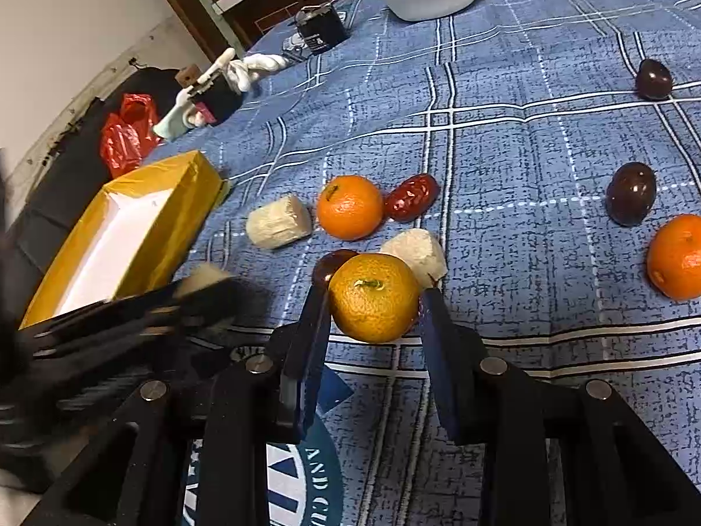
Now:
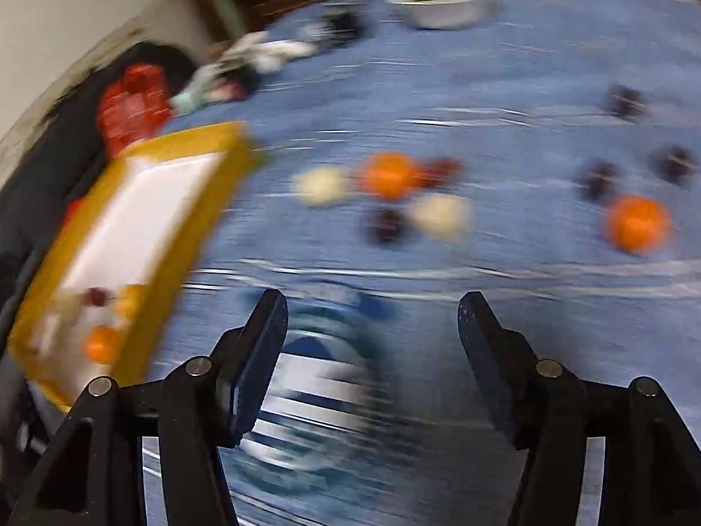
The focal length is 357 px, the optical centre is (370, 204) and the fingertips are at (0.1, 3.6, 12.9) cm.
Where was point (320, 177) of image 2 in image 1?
[277, 212]
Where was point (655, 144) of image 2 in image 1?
[690, 130]
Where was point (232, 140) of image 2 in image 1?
[193, 171]
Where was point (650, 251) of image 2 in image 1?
out of view
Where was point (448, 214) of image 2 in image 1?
[417, 258]
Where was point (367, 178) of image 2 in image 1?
[325, 211]
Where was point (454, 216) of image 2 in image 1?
[425, 260]
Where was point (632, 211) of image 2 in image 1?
[676, 234]
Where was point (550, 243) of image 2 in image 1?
[561, 290]
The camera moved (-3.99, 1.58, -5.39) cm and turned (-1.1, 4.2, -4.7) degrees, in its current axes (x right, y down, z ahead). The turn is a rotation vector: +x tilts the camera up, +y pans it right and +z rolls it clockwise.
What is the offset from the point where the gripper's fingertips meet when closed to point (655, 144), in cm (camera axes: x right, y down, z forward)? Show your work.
Same point in image 1: (690, 130)
Lens distortion: too large to triangulate
Depth by eye ~ 20.4 cm
Right of the camera ~ 21.6 cm
Down from the camera ~ -4.6 cm
Offset = (right, down, depth) - fingertips = (21.6, -4.6, 20.4) - (0.1, 3.6, 12.9) = (21.5, -8.2, 7.5) cm
Would the fingertips close on that exact spot? no
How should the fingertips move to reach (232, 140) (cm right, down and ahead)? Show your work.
Same point in image 1: (193, 171)
Lens distortion: too large to triangulate
Depth by eye ~ 32.0 cm
Right of the camera ~ -13.3 cm
Down from the camera ~ -6.2 cm
Offset = (right, down, depth) - fingertips = (-13.3, -6.2, 32.0) - (0.1, 3.6, 12.9) = (-13.4, -9.8, 19.1) cm
Would the fingertips close on that exact spot? no
